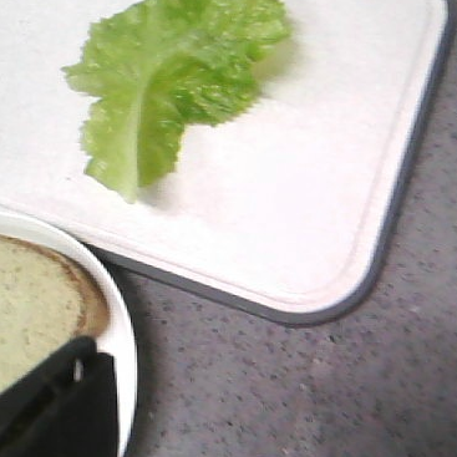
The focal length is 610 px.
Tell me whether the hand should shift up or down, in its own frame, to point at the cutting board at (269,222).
down

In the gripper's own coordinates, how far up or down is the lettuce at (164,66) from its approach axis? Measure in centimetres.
2.4 up

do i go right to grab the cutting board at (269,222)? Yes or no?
no

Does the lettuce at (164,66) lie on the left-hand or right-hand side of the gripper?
left

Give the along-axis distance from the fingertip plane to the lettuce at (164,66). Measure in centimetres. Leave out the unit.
25.7

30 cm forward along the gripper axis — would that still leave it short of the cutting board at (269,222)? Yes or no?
no

